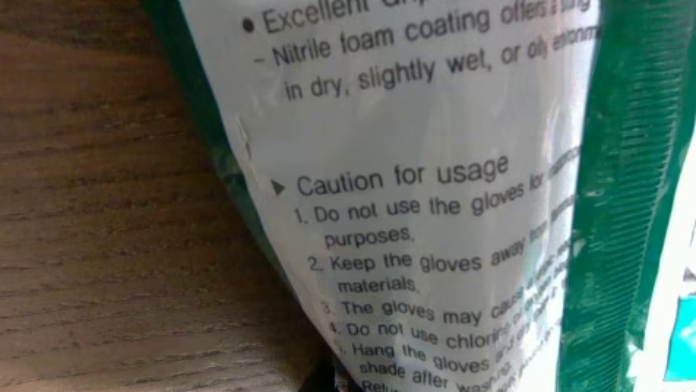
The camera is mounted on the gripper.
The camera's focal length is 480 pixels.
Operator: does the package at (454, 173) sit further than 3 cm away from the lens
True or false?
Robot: True
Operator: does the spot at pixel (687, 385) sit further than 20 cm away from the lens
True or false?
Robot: False
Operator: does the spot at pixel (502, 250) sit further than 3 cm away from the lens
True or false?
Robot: True
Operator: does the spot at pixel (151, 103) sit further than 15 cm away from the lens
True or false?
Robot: False
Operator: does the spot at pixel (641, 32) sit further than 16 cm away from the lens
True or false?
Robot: False
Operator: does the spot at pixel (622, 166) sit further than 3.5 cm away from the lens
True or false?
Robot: True
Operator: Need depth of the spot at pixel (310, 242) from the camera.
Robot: 6.6 cm
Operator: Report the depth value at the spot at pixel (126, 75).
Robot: 6.3 cm
